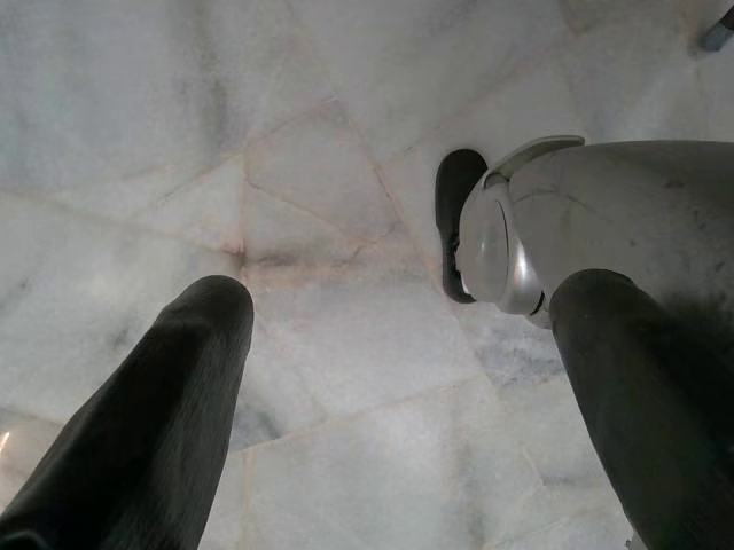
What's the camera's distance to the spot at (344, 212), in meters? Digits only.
0.589
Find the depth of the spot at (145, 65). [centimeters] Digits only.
56.2
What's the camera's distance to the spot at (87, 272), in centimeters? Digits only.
60.6
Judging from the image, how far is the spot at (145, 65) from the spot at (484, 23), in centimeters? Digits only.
40.6
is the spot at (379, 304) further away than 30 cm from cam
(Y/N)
Y
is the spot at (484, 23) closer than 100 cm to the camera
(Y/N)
Y
